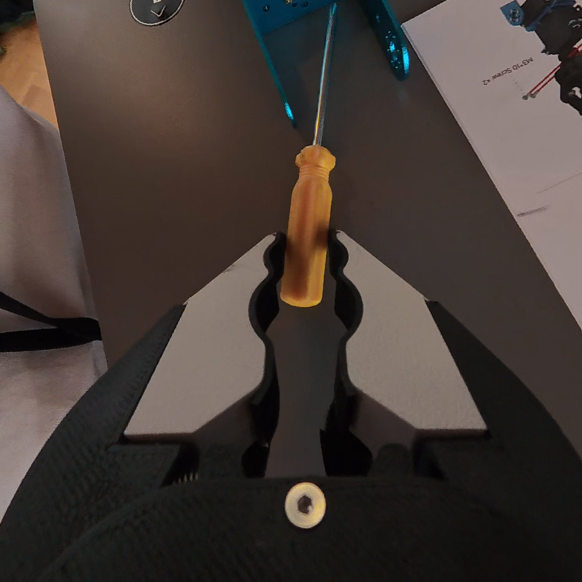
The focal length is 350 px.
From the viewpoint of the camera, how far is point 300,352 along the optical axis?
153mm

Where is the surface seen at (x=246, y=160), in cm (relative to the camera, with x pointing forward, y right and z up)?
(16.7, -2.1, 6.5)

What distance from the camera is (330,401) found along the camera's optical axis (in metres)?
0.15

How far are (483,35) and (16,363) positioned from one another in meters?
0.26

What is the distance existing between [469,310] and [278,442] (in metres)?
0.10

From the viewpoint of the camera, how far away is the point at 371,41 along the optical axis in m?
0.16

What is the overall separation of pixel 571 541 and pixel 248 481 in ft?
0.16

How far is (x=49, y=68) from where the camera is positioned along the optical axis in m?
0.20

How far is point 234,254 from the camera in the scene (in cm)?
16.4

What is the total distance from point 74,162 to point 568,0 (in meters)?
0.25

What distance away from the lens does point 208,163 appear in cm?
17.1

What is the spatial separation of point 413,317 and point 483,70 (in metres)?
0.13

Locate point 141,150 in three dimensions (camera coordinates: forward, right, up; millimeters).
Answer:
(181, -78, 75)

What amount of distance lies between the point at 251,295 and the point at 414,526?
0.07 m

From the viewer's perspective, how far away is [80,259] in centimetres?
19.1

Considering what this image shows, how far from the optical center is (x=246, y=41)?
0.17 m

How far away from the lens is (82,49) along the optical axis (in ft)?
0.64

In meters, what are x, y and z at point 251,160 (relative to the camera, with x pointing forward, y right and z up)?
(0.166, -0.019, 0.065)
